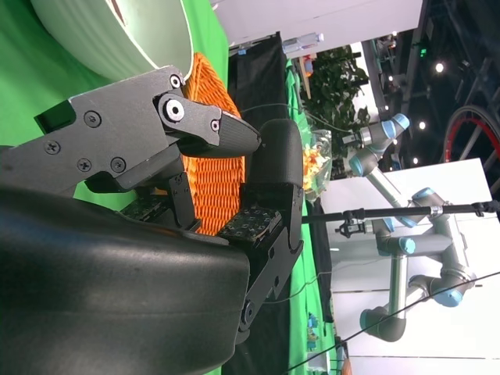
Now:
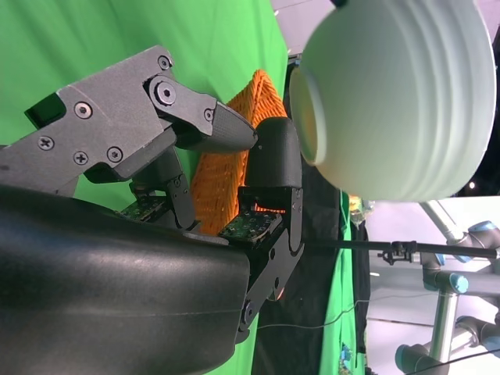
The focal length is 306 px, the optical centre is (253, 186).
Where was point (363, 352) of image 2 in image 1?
[331, 322]
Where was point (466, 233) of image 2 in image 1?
[410, 200]
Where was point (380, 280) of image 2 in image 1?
[341, 254]
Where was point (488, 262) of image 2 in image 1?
[431, 225]
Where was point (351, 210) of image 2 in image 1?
[304, 189]
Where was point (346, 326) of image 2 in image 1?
[311, 297]
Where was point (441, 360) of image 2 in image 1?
[399, 316]
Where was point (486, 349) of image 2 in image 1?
[436, 301]
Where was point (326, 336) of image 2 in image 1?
[292, 307]
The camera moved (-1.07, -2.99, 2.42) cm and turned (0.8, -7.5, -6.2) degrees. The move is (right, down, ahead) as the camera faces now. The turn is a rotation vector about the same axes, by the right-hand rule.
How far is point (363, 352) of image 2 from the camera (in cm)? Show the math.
Match in image 1: (331, 322)
Lens distortion: small
With the camera's turn undone = (331, 322) rotated by (-0.8, 7.5, 6.2) degrees = (360, 343)
Disparity in y = 343 - 352 = -9 px, too small to triangulate
Depth by eye ≈ 121.4 cm
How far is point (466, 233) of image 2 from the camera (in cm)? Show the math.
Match in image 1: (410, 200)
Lens distortion: small
With the camera's turn undone = (410, 200) rotated by (-0.8, 7.5, 6.2) degrees = (462, 226)
Disparity in y = 226 - 233 = -7 px, too small to triangulate
Depth by eye ≈ 149.5 cm
